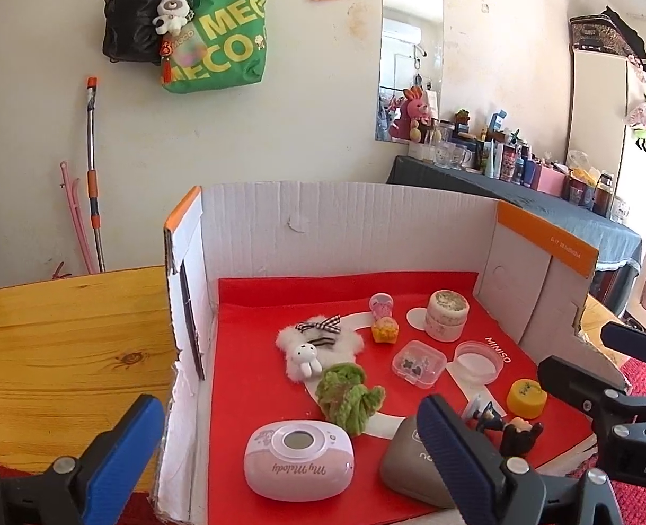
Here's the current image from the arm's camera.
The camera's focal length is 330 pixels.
Q: How far is the spot at pixel 241,49 beyond the spot at pixel 391,263 as seen from the camera, in centimeters? Return JSON.
A: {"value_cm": 52.2}
Q: By what amount is the spot at pixel 429,265 deeper than the spot at pixel 293,379, in centimeters? Return JSON.
A: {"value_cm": 10.0}
Q: need distance the spot at pixel 322,206 to the spot at pixel 273,492
[centimeters] Return JSON.
A: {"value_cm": 20.6}
Q: Distance of the spot at pixel 186,94 from the lens, in centimeters? Return JSON.
A: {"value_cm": 94.9}
Q: Estimate the distance that separates the spot at pixel 429,265 and the spot at pixel 186,94. [centimeters] Return JSON.
A: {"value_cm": 104.2}
Q: Looking at this photo, what's the depth of the spot at pixel 273,492, in centimeters? Return JSON.
A: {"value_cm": 11.0}
Q: what is distance of the spot at pixel 322,206 to the camera
[centimeters] Return JSON.
A: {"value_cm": 25.9}
